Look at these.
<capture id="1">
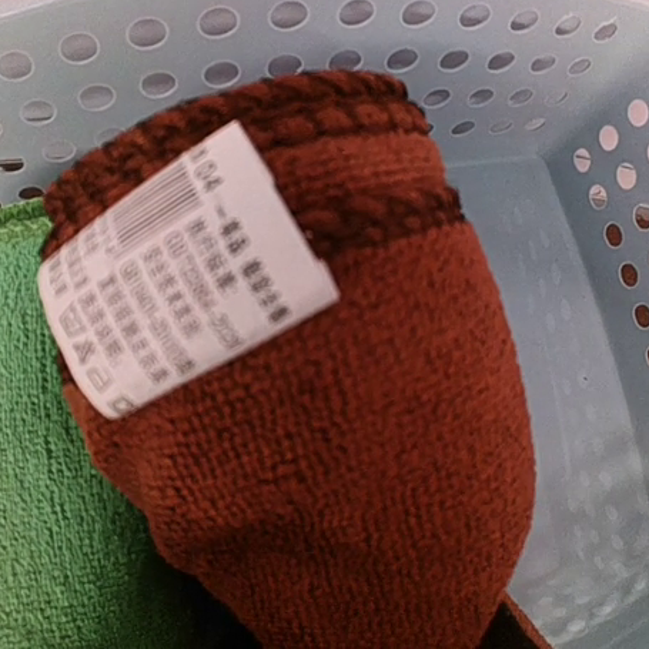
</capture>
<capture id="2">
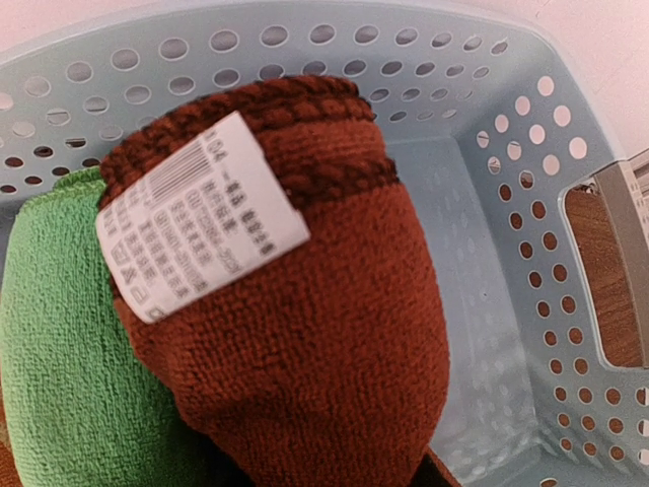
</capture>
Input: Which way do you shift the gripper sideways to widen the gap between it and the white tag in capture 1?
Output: right
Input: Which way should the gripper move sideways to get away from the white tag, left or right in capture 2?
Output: right
